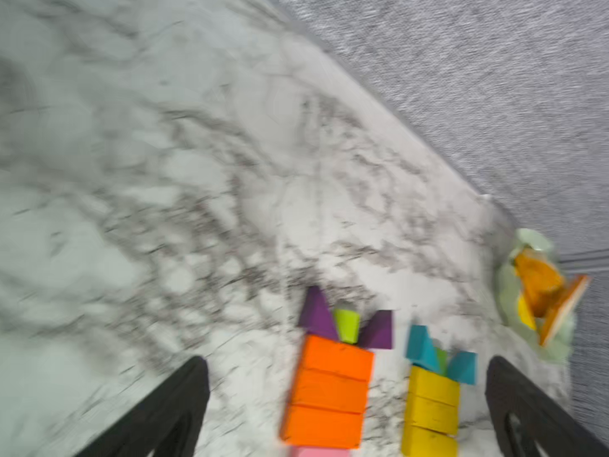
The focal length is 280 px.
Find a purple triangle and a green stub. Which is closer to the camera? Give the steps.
Purple triangle: at (314, 317), depth ≈ 27.6 cm
Green stub: at (347, 319), depth ≈ 30.8 cm
Compare the depths: 27.6 < 30.8
Answer: purple triangle
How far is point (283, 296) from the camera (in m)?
0.29
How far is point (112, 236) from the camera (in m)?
0.22
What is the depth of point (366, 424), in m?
0.31
